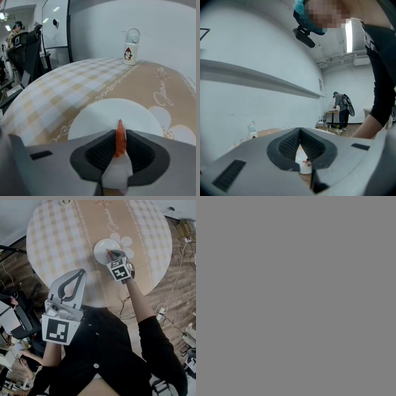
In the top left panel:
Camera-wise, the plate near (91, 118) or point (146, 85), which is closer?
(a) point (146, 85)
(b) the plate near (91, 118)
b
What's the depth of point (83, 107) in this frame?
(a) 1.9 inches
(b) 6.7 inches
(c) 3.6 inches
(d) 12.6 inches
b
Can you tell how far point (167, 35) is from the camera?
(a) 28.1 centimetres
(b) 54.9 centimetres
a
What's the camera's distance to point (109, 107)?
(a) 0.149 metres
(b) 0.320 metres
a
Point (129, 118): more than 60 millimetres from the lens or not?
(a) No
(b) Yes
b
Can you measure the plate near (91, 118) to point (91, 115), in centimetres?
0.6 centimetres
